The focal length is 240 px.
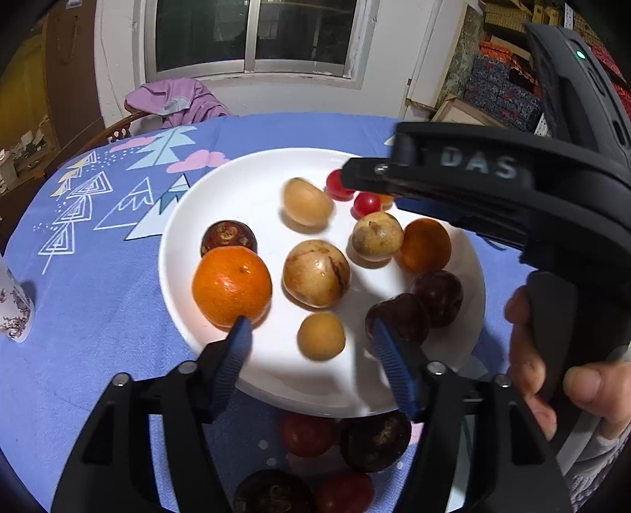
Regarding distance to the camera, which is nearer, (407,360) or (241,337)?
(407,360)

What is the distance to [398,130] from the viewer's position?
6.3 centimetres

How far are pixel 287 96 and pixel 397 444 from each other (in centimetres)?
132.7

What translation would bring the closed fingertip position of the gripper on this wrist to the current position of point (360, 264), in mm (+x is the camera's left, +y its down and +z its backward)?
(-40, -31, -64)

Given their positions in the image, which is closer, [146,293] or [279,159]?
[146,293]

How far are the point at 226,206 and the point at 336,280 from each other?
125 millimetres

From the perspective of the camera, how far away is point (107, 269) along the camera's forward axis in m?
0.163

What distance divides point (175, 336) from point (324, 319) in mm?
103

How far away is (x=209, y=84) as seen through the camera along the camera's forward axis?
0.877 metres

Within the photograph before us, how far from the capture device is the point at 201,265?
0.123m

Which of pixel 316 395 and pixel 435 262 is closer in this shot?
pixel 316 395

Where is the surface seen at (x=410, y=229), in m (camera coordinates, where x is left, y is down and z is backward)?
(-0.078, -0.024, -0.180)

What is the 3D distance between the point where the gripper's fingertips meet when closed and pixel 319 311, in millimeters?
32

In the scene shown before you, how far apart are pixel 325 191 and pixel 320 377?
187mm

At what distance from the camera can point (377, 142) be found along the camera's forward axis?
379 millimetres

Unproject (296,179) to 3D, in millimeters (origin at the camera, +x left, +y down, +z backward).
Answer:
(13, -66, -191)

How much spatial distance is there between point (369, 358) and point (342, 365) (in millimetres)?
19

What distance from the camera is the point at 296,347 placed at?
5.61 inches

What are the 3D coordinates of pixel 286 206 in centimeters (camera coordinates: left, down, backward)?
(2.0, -4.3, -19.0)

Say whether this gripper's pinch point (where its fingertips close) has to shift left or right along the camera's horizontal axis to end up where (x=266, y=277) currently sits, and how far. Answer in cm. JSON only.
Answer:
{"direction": "left", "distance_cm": 2.5}

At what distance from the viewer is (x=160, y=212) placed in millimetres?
214

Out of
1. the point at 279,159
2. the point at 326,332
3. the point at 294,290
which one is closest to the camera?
the point at 326,332

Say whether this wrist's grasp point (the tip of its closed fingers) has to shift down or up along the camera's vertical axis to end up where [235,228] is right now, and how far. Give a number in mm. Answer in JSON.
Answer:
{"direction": "up", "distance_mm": 58}

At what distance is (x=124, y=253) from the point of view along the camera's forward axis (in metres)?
0.176

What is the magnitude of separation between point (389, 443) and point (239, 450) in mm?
84

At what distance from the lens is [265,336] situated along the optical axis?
144 millimetres

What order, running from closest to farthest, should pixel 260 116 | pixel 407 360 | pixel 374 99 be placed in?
pixel 407 360 → pixel 260 116 → pixel 374 99
